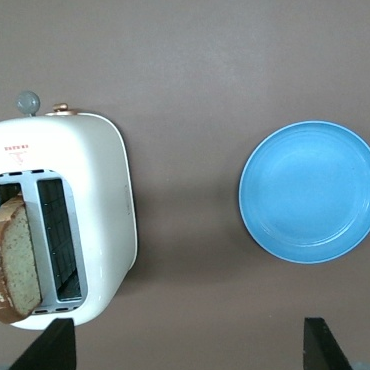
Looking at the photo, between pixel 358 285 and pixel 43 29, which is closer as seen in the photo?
pixel 43 29

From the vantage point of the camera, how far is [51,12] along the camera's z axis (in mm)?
517

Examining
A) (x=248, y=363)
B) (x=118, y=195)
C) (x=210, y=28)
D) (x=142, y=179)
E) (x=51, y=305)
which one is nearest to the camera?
(x=51, y=305)

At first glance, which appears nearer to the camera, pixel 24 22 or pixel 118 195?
pixel 118 195

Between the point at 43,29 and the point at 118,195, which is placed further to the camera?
the point at 43,29

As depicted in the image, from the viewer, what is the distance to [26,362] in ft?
0.398

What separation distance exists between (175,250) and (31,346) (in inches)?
17.18

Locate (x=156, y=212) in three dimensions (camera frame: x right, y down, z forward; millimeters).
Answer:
(-39, 39, 556)

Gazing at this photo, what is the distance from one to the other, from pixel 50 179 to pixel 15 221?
0.059m

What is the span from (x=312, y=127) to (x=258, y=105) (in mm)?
79

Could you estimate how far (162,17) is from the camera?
0.510m

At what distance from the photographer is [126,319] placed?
1.928ft

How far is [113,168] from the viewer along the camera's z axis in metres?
0.464

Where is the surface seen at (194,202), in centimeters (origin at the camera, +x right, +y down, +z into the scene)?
(1.4, 2.5, 55.1)

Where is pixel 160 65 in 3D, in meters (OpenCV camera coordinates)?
(-0.032, -0.160, 0.521)

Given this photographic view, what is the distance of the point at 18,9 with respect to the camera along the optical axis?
519mm

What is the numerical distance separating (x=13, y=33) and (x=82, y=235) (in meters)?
0.308

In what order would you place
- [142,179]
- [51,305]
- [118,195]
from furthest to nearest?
[142,179], [118,195], [51,305]

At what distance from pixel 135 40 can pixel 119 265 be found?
0.292 metres

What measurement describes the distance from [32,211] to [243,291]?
321 millimetres

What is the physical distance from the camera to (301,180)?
532 mm

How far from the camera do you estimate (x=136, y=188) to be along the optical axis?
55.2 cm

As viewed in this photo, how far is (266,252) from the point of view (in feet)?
1.831
